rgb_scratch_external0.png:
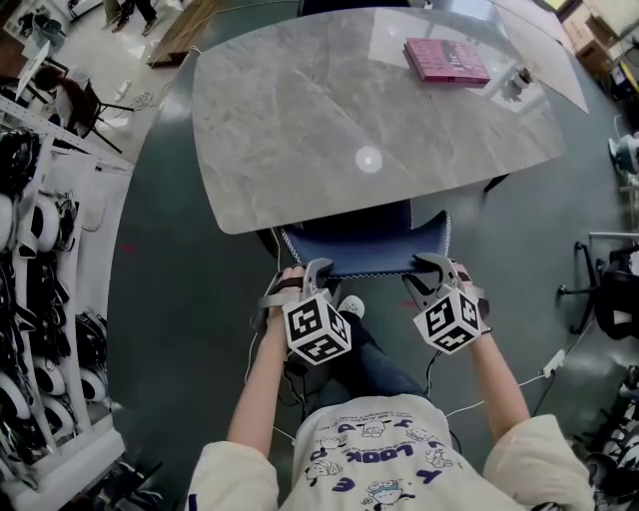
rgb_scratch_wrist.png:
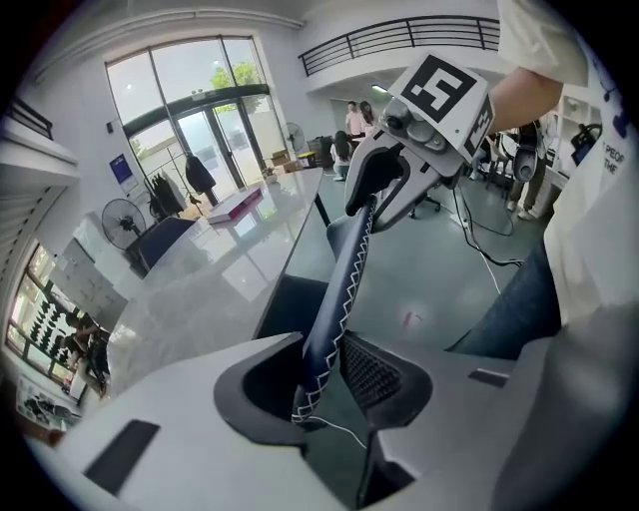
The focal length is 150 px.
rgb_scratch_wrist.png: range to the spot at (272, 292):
23.3 cm
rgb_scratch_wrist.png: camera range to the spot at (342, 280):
11.8 cm
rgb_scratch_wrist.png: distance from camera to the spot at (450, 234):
115.4 cm
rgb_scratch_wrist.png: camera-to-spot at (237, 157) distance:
289.8 cm
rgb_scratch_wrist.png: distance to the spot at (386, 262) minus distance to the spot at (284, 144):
-242.7 cm
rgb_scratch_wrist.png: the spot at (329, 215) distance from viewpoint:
185.4 cm
